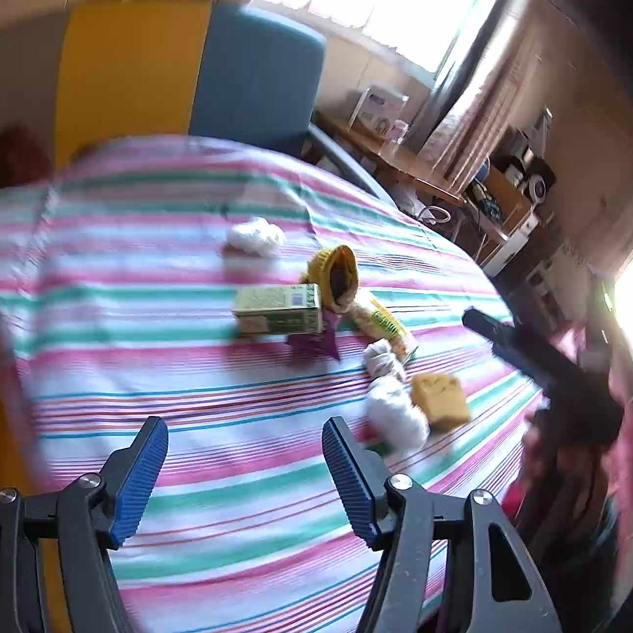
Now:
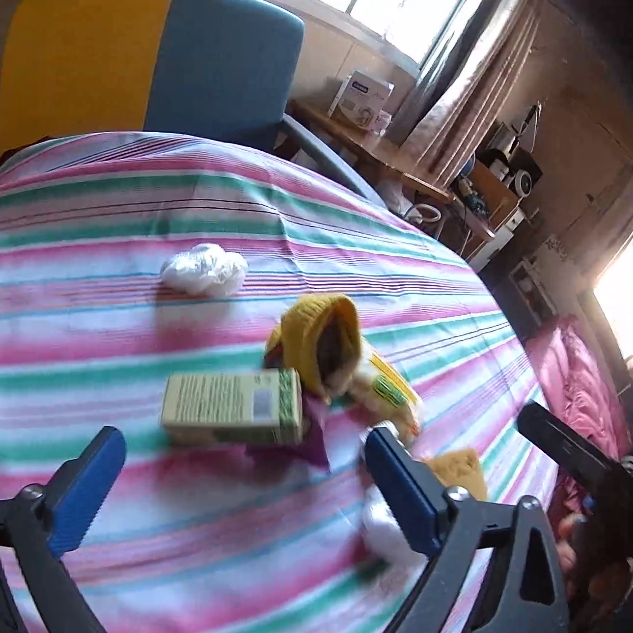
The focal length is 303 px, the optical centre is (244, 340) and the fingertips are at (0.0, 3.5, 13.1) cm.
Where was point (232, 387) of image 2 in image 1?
[278, 292]
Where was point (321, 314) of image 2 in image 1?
[331, 254]
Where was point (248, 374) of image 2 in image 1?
[288, 285]
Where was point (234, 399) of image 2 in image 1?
[280, 297]
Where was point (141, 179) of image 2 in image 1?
[206, 175]
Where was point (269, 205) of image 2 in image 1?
[299, 199]
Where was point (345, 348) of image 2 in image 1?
[348, 279]
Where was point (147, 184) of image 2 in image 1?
[210, 179]
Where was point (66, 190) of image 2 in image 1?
[149, 178]
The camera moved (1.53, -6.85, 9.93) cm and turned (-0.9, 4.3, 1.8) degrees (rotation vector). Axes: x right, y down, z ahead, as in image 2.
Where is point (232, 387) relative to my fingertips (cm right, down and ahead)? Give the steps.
Match in image 1: (278, 292)
Lens distortion: small
Without the rotation = (278, 292) rotated by (0.9, -4.3, -1.8) degrees = (254, 287)
Shift in y = 287 − 387 = -100 px
Pixels from centre = 287 − 340 = -53 px
Depth = (focal length × move down − pixels from centre × move ahead) / shift = (303 × (-6.85) − (-53) × 9.93) / (-100) = (-2075.55 − (-526.29)) / (-100) = -1549.26 / (-100) = 15.5 cm
Right of the camera = (x − centre x) × depth / focal length = (232 − 244) × 15.5 / 303 = -0.6 cm
Down from the camera = (y − centre y) × depth / focal length = (387 − 340) × 15.5 / 303 = 2.4 cm
From the fingertips = (right, down, depth) − fingertips = (-0.6, 2.4, 15.5) − (0.0, 3.5, 13.1) = (-0.6, -1.1, 2.4) cm
Between the fingers? no
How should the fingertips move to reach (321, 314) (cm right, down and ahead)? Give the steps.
Match in image 1: (331, 254)
Lens distortion: too large to triangulate
Depth ≈ 16.1 cm
Right of the camera ≈ 4.2 cm
Down from the camera ≈ -1.5 cm
From the fingertips = (right, down, depth) − fingertips = (4.2, -1.5, 16.1) − (0.0, 3.5, 13.1) = (4.2, -5.0, 3.0) cm
Between the fingers? no
